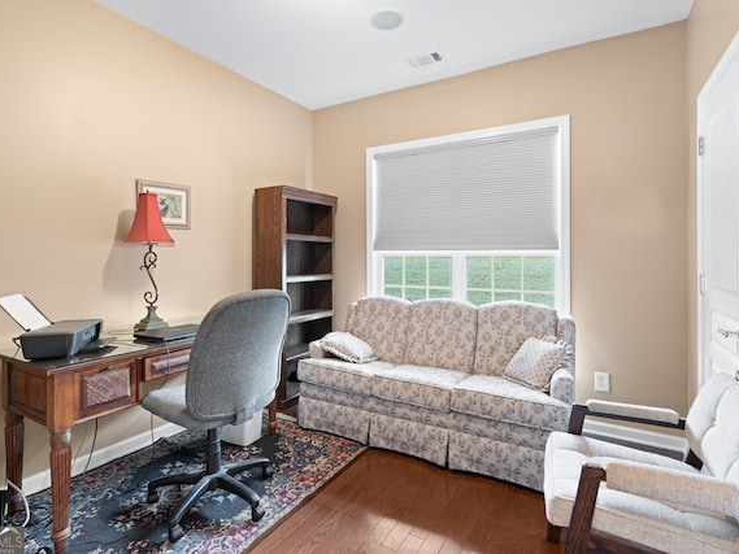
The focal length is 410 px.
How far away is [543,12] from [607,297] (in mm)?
1943

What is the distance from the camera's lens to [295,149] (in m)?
3.99

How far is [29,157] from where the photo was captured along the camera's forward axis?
2.10m

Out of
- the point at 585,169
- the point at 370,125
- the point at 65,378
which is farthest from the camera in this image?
the point at 370,125

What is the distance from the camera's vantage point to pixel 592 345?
118 inches

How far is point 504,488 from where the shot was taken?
2235mm

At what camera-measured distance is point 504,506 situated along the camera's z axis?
2071 mm

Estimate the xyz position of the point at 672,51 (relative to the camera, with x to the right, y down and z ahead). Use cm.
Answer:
(198, -148, 272)

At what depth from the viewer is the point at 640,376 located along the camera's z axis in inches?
111

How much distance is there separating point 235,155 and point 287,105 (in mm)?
894

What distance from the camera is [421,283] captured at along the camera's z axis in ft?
12.2

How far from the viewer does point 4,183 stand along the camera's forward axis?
6.59 feet

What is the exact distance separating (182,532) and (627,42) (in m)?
3.94

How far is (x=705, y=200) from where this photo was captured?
7.56ft

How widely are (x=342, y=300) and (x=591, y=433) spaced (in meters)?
2.32

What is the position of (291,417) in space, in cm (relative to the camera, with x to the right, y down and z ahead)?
(-62, 112, 322)

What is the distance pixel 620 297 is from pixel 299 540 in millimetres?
2548

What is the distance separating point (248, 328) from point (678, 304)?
2.72m

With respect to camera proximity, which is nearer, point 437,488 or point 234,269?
point 437,488

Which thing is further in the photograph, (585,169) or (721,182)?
(585,169)

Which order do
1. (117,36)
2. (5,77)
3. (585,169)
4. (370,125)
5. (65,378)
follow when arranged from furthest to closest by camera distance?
1. (370,125)
2. (585,169)
3. (117,36)
4. (5,77)
5. (65,378)

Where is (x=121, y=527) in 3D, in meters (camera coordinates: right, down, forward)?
(-1.16, 1.17, 1.85)

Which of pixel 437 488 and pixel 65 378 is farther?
pixel 437 488
